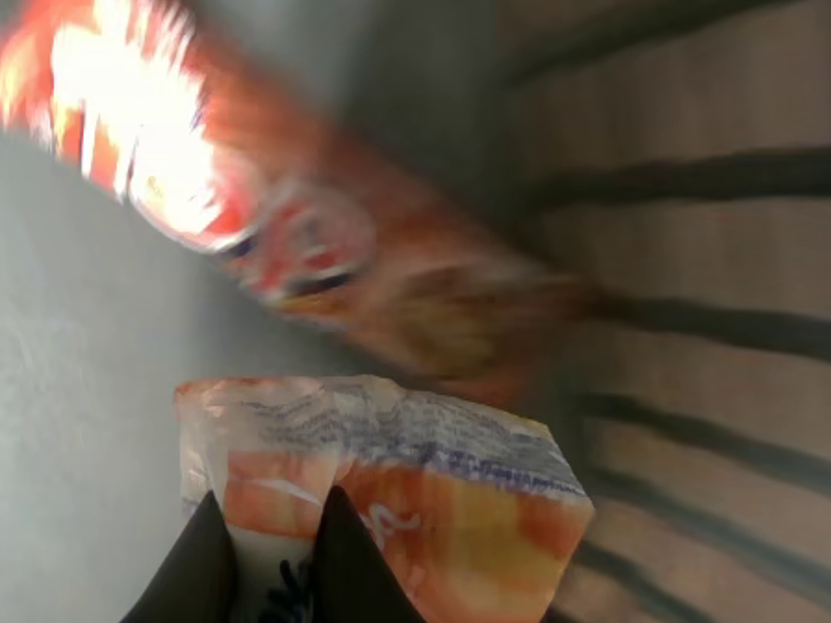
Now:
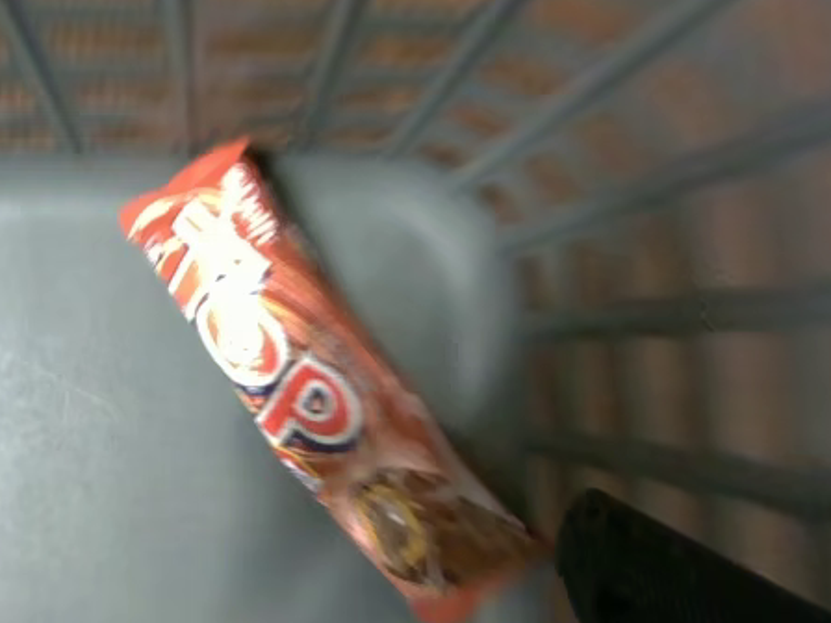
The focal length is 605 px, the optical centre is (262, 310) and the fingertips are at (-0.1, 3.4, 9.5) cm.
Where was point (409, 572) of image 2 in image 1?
[459, 371]
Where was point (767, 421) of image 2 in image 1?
out of view
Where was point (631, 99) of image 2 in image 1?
out of view
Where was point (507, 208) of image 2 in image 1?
out of view
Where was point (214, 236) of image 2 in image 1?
[110, 68]
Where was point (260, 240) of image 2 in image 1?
[179, 49]
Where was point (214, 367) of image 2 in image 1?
[170, 237]
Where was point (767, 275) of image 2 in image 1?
out of view
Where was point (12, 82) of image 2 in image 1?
out of view
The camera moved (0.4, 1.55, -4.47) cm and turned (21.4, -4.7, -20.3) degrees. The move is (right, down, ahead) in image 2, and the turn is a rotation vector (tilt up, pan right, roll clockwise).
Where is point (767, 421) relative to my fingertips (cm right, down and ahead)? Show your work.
Match in image 1: out of view, so can't triangulate
Depth by eye ≈ 12.1 cm
Right of the camera ≈ 10.3 cm
Down from the camera ≈ 2.3 cm
From the fingertips = (right, down, depth) − fingertips = (10.3, 2.3, 12.1) − (-0.1, 3.4, 9.5) = (10.4, -1.1, 2.6) cm
Would the fingertips close on that exact spot? no
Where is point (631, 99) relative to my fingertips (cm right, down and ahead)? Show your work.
Match in image 1: out of view, so can't triangulate
Depth by eye ≈ 13.7 cm
Right of the camera ≈ 8.5 cm
Down from the camera ≈ -4.9 cm
From the fingertips = (right, down, depth) − fingertips = (8.5, -4.9, 13.7) − (-0.1, 3.4, 9.5) = (8.6, -8.3, 4.2) cm
Would the fingertips close on that exact spot? no
